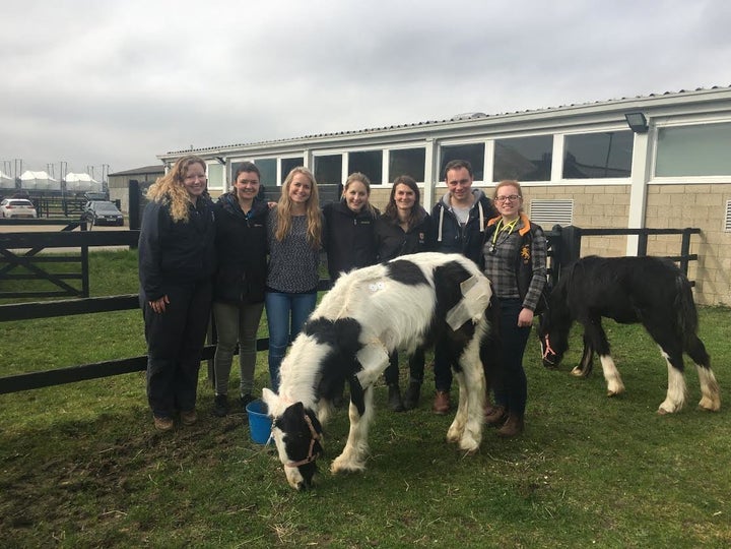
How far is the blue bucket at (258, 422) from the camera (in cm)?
399.0
